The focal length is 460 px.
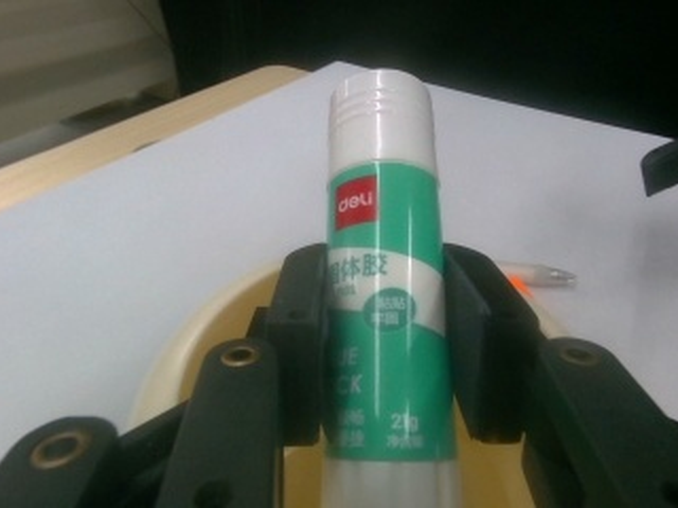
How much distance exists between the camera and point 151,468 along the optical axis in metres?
0.064

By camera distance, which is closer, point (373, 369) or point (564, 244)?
point (373, 369)

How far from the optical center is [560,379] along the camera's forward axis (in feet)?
0.197

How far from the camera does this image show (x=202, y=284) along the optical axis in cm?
25.0

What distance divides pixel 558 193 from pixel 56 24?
1428mm

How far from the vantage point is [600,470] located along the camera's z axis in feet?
0.157

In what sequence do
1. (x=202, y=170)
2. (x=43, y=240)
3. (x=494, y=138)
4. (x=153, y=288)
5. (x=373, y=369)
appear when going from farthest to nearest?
(x=494, y=138), (x=202, y=170), (x=43, y=240), (x=153, y=288), (x=373, y=369)

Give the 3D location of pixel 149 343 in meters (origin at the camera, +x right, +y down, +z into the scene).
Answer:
(-0.090, 0.043, 0.219)

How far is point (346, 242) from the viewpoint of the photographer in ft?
0.264

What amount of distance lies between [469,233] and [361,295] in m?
0.230

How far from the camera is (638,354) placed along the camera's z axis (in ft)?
0.721

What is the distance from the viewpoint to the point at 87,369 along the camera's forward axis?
0.207 metres

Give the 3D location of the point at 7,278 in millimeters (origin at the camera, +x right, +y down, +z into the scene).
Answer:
(-181, 13, 249)

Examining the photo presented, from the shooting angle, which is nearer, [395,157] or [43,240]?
[395,157]

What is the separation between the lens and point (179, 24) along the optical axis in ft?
4.399

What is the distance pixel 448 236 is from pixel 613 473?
0.248 metres

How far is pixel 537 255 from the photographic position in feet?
0.906

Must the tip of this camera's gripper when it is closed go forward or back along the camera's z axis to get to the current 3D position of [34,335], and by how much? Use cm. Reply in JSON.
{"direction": "forward", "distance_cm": 10.7}

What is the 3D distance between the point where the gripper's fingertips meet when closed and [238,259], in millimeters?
167

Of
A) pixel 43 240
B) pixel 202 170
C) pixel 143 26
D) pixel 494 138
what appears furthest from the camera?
pixel 143 26

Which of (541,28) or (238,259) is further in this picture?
(541,28)

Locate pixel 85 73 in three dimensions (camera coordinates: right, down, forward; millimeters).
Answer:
(-754, -540, 1362)

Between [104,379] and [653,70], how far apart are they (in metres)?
0.601

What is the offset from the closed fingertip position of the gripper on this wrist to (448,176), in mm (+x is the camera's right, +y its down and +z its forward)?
(72, -66, 232)

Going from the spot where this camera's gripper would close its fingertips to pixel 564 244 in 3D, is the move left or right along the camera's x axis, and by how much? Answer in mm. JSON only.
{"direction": "right", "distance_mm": 131}

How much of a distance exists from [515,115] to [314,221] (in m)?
0.255

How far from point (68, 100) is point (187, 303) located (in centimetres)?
141.7
